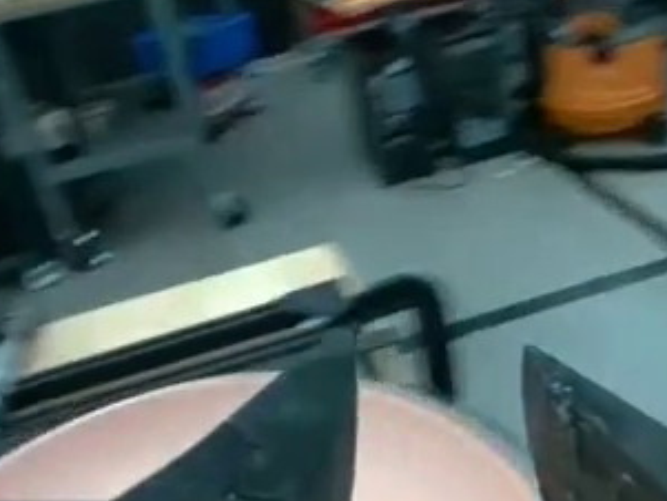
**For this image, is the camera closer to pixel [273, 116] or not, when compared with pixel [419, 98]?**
No

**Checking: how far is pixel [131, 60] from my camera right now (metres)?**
About 3.25 metres

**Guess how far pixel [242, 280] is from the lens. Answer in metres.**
About 0.69 metres

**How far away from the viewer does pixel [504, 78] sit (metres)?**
About 2.75 metres

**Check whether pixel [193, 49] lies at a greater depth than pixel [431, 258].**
Yes

